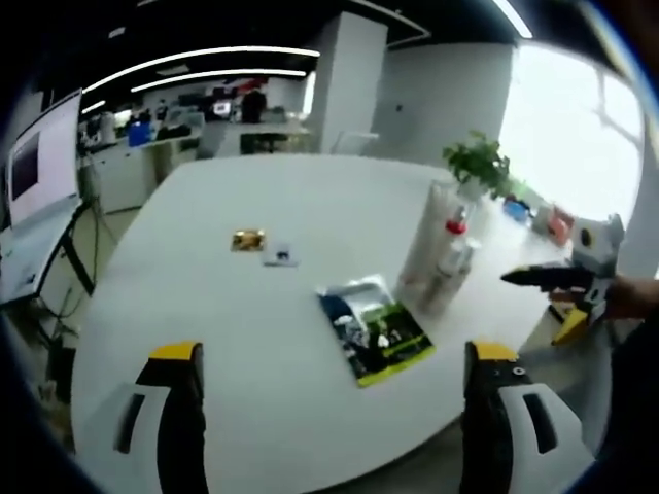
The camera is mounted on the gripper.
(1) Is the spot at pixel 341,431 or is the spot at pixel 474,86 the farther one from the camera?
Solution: spot at pixel 474,86
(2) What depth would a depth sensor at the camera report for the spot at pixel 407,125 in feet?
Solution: 9.4
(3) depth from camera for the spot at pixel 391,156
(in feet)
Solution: 11.0
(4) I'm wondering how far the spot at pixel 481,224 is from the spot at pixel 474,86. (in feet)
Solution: 8.1
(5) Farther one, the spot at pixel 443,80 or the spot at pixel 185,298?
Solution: spot at pixel 443,80
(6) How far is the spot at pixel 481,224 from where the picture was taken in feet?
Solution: 2.2
